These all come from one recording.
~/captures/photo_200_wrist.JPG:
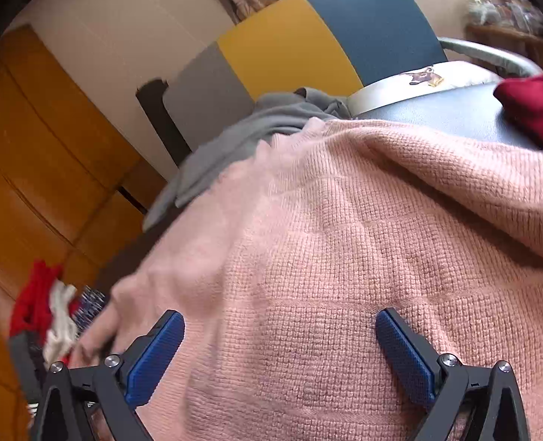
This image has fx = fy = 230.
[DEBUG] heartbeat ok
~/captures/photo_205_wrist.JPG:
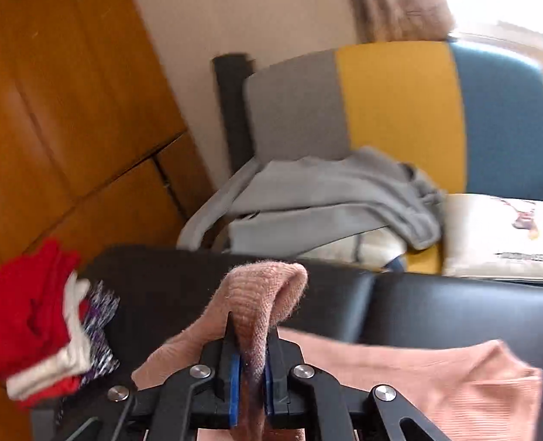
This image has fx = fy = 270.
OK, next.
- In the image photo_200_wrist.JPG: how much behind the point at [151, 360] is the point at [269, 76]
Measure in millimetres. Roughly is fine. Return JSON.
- {"value_mm": 645}
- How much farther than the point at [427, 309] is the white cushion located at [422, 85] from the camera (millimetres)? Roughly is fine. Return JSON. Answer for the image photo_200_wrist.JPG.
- {"value_mm": 325}
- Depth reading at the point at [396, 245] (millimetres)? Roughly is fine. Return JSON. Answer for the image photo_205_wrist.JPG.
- {"value_mm": 612}
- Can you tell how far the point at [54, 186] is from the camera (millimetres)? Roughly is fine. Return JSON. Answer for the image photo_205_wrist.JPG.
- {"value_mm": 737}
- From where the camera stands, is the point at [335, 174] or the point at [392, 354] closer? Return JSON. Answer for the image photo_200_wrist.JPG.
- {"value": "point at [392, 354]"}
